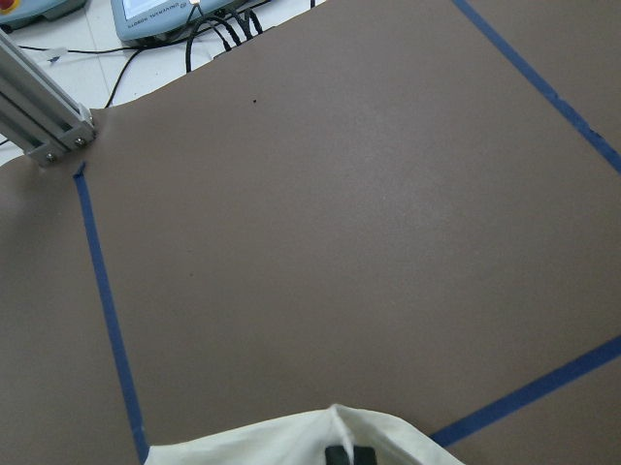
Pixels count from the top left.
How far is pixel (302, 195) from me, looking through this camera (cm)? 37.3 centimetres
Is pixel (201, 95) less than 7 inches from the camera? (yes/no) no
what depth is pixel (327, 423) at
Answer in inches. 10.9 inches
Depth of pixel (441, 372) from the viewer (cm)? 29.3 centimetres
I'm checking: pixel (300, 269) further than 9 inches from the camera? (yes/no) yes
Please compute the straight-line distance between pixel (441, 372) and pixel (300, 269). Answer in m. 0.124 metres
